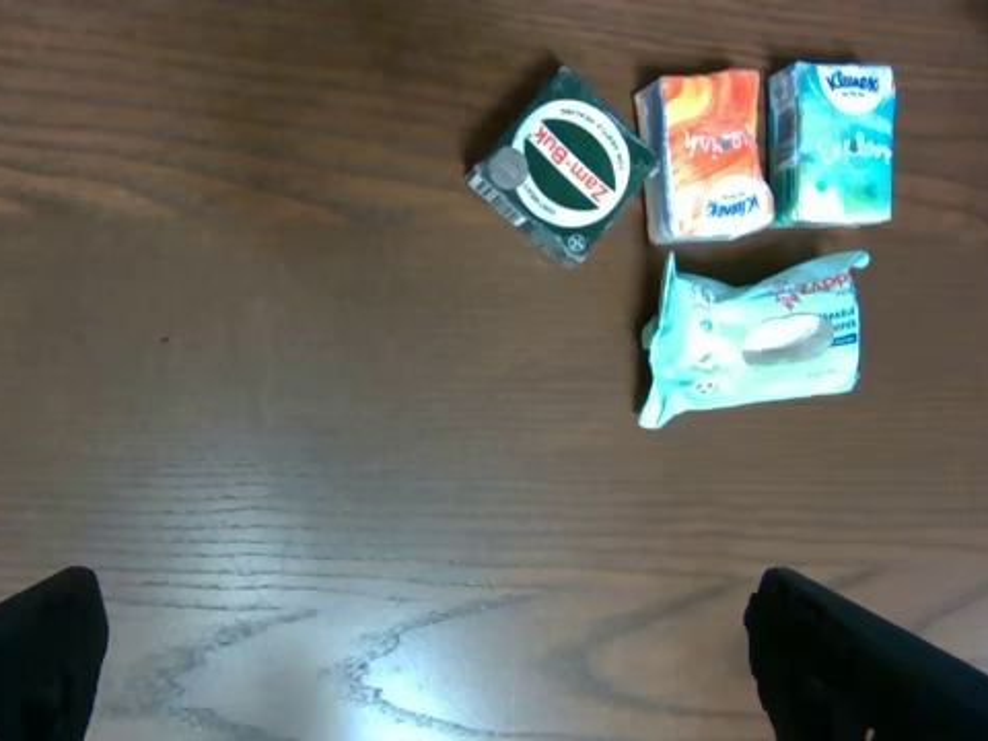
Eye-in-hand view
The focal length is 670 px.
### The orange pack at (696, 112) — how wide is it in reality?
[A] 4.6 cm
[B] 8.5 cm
[A] 4.6 cm

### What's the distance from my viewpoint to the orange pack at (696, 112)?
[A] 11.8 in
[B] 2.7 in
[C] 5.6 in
[A] 11.8 in

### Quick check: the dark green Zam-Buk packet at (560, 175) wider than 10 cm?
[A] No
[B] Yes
[A] No

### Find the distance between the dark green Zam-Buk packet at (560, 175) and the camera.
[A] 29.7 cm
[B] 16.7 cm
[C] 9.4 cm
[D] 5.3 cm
[A] 29.7 cm

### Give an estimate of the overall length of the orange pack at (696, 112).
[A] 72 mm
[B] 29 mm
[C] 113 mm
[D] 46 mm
[A] 72 mm

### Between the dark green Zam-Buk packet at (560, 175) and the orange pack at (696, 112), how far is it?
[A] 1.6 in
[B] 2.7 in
[B] 2.7 in

